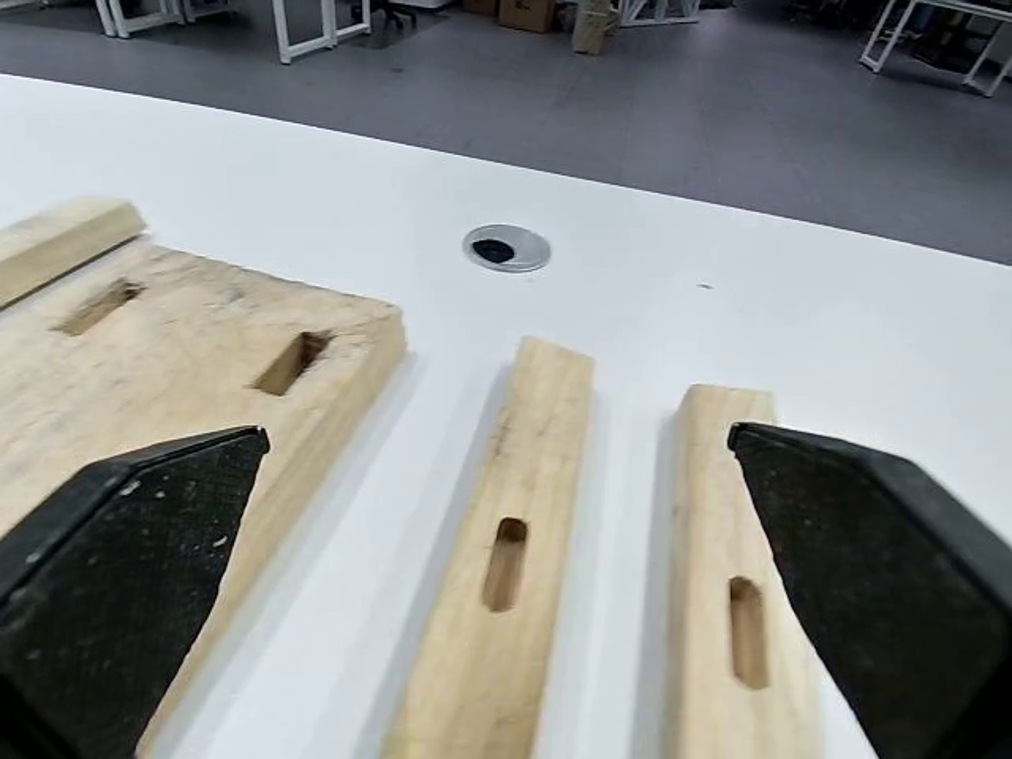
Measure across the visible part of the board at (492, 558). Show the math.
Real size ≈ 3.4 cm
Edge pixels: (455, 546), (560, 582)
Size in pixels = √((560 − 455)² + (582 − 546)²) = 111 px
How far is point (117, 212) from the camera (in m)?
0.265
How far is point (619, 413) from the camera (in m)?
0.225
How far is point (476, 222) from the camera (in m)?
0.337
